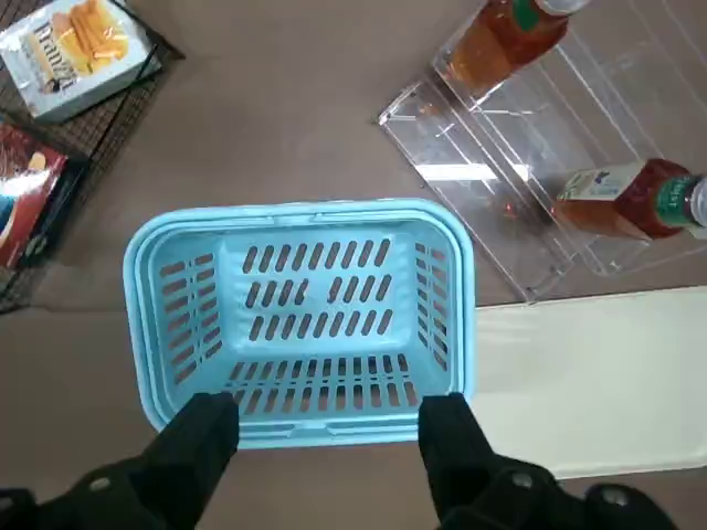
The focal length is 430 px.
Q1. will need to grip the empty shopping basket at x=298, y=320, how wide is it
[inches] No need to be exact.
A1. 13 inches

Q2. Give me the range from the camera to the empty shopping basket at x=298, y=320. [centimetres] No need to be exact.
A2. 58 centimetres or so.

